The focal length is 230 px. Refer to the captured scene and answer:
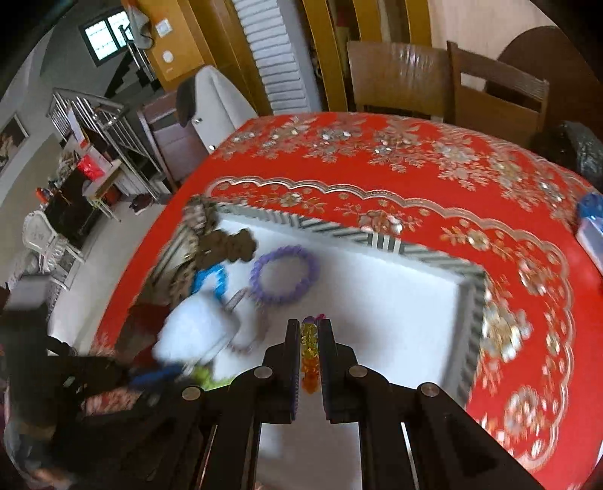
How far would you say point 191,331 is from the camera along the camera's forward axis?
0.600ft

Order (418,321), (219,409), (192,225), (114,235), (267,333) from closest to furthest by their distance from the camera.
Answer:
(219,409)
(418,321)
(267,333)
(192,225)
(114,235)

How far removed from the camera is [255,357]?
197mm

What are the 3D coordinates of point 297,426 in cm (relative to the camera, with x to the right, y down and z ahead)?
(-0.5, 13.1, 15.9)

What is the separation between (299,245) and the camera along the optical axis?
0.804 ft

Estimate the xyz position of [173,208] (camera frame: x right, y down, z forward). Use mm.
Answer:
(-230, -104, 355)

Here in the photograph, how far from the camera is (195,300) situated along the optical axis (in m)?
0.190

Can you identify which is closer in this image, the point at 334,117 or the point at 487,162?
the point at 487,162

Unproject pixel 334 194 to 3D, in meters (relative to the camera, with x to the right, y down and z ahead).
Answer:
(0.039, -0.092, 0.282)

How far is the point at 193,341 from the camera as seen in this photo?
0.181m

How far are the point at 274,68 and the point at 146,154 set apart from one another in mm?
1590

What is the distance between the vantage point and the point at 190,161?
79.2cm

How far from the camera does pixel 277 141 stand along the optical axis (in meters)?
0.386

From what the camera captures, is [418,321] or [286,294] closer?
[418,321]

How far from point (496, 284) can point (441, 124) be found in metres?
0.344

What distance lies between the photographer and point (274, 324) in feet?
0.687

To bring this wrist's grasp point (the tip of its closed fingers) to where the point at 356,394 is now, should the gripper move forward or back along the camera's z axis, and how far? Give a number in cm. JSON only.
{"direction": "back", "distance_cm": 5.8}

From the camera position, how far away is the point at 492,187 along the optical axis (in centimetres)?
23.8

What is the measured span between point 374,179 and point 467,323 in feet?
0.689

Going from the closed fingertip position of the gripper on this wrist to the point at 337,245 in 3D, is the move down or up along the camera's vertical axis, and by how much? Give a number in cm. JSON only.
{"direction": "up", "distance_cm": 5.8}

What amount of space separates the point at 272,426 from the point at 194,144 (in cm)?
91.8

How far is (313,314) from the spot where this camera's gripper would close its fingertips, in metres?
0.078

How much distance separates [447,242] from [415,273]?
60mm

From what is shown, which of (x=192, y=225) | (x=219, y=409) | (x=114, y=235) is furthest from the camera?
(x=114, y=235)

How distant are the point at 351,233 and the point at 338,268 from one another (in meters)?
0.038

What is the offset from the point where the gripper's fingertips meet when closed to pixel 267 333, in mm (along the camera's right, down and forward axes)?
(-35, 24, 78)

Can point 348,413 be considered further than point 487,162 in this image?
No
